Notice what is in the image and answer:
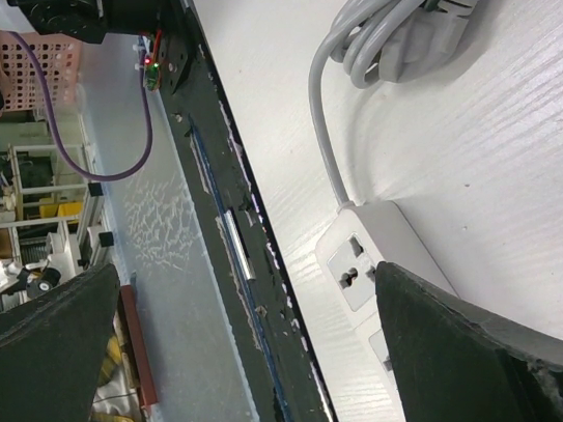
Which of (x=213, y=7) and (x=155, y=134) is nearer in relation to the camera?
(x=213, y=7)

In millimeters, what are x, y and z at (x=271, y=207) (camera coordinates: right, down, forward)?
(-9, -2, 366)

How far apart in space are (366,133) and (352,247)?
0.071 m

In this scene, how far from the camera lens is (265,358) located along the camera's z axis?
0.394 meters

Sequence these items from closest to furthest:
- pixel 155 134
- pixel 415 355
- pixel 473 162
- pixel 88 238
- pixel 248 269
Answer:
pixel 415 355 < pixel 473 162 < pixel 248 269 < pixel 155 134 < pixel 88 238

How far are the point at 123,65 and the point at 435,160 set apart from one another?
54.6 cm

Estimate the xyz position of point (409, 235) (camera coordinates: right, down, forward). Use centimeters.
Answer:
(6.8, 1.4, 24.6)

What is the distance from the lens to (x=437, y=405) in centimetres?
10.2

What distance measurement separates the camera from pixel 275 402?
15.28 inches

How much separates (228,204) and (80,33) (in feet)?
0.754

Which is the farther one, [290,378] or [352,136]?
[290,378]

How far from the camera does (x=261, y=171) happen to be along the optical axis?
372 mm

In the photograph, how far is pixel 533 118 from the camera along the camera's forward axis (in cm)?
19.4

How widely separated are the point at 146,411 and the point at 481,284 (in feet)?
2.246

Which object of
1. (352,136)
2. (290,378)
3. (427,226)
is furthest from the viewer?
(290,378)

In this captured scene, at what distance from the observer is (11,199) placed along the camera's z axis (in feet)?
13.750

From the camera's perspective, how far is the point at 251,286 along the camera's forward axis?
0.409 m

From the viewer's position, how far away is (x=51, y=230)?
12.629ft

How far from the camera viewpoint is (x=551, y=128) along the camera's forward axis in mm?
188

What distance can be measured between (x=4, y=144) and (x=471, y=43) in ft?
17.126

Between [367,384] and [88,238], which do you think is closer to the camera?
[367,384]

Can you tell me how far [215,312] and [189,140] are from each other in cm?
18.7

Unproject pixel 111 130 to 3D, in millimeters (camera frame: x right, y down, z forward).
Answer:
(-290, -138, 746)
